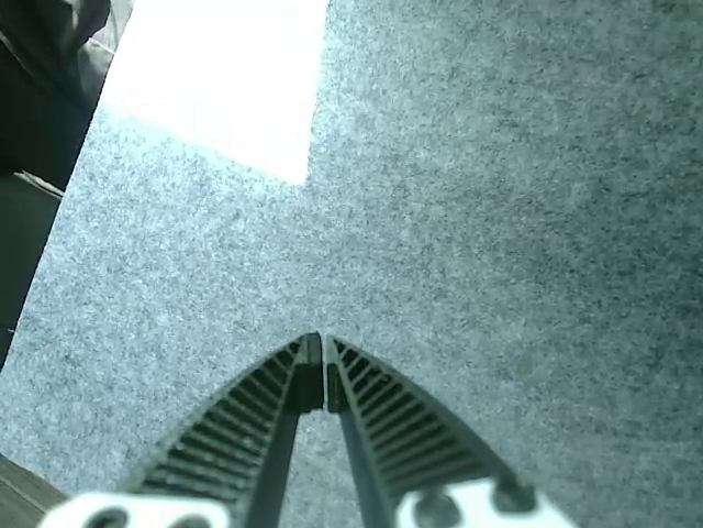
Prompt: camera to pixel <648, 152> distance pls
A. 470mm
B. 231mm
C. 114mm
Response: B. 231mm

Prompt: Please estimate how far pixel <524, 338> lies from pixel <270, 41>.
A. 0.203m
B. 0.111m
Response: A. 0.203m

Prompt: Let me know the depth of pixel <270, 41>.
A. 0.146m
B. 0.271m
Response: B. 0.271m

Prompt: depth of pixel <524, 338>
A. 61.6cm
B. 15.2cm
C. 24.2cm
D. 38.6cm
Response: C. 24.2cm

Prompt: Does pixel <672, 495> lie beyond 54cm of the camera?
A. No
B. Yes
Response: A. No

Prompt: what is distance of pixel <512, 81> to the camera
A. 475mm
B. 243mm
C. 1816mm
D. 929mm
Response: B. 243mm

